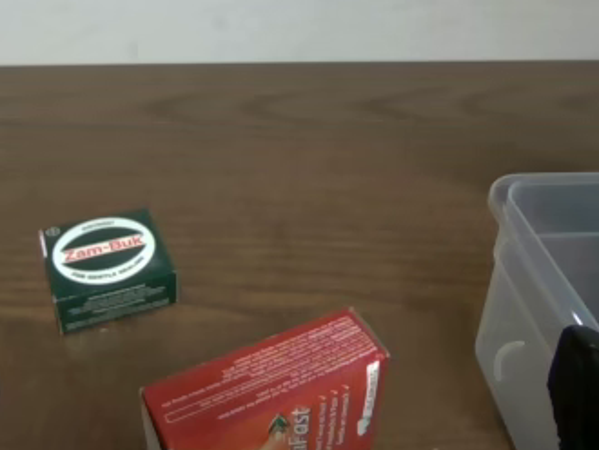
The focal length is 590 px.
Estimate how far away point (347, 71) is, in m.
0.605
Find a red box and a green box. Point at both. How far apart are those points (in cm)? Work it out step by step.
Red box: at (264, 414), depth: about 19.5 cm
Green box: at (111, 271), depth: about 31.3 cm
Offset across the image: about 8.4 cm
Depth offset = 31.3 - 19.5 = 11.8 cm
Distance = sqrt(offset across the image^2 + depth offset^2) = sqrt(8.4^2 + 11.8^2) = 14.5 cm
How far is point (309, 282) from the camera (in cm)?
34.7
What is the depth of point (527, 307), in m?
0.222
